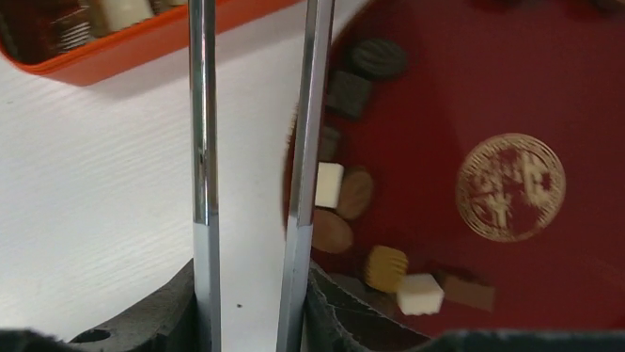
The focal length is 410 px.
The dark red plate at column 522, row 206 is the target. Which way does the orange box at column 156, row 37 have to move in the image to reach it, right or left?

Right

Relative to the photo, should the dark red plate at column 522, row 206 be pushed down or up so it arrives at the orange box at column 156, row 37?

Up

